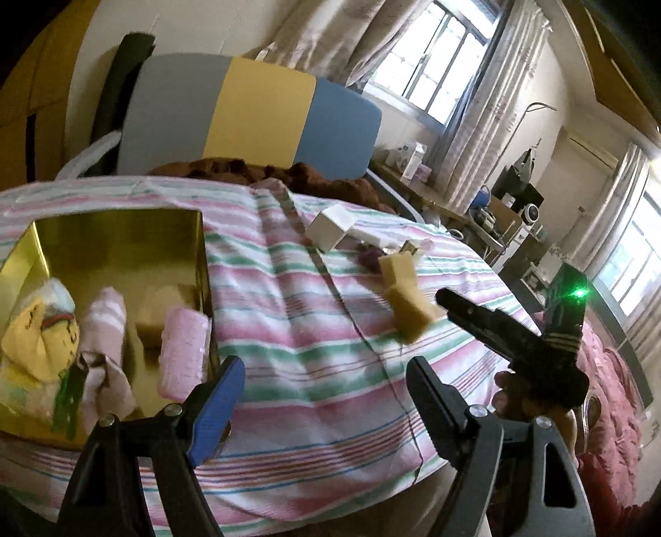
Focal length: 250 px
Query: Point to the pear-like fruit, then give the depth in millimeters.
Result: The camera can't see the pear-like fruit from here.
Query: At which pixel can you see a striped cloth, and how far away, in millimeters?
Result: <298, 298>, 312 millimetres
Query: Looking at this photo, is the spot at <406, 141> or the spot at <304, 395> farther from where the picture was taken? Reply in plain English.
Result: Of the spot at <406, 141> and the spot at <304, 395>, the one sitting further away is the spot at <406, 141>.
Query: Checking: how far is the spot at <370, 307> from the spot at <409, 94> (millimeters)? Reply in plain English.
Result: The vector from the spot at <370, 307> to the spot at <409, 94> has a length of 1642 millimetres.
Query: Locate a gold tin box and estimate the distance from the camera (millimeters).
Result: <116, 231>, 243 millimetres
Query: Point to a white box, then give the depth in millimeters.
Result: <331, 227>, 387 millimetres
